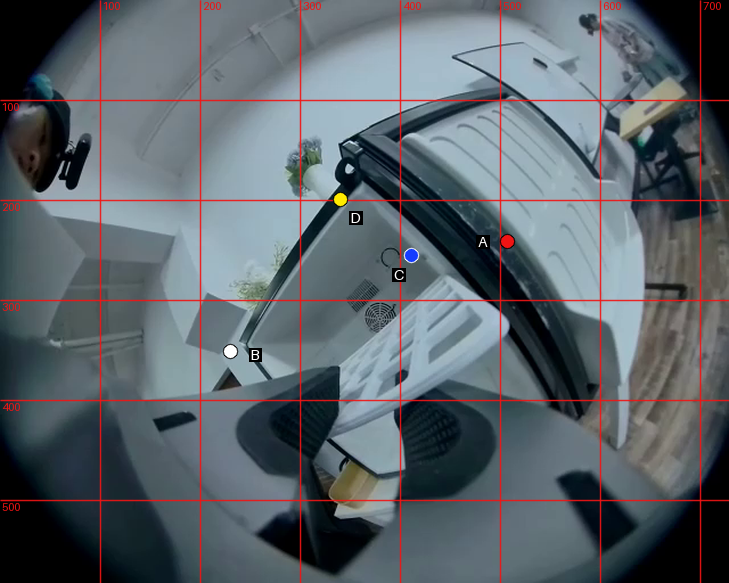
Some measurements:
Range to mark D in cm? 19.3 cm
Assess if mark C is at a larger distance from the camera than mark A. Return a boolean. True
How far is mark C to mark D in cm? 22.6 cm
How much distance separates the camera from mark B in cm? 74.2 cm
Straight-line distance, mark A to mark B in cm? 109.8 cm
